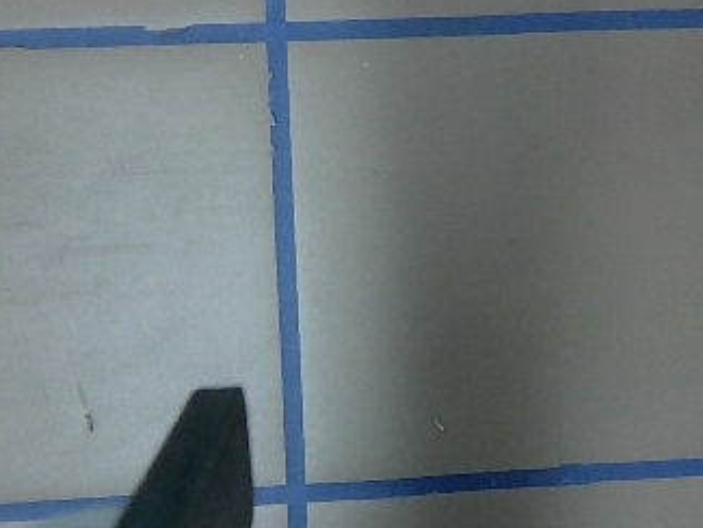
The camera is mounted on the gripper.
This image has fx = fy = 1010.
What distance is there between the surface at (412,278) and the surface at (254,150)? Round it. 10 cm
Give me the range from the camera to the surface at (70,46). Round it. That's 51 cm.
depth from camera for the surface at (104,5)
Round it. That's 50 cm.
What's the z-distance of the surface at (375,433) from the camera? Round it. Roughly 54 cm.
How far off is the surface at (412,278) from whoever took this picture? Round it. It's about 52 cm away.
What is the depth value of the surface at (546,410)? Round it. I'd say 53 cm.
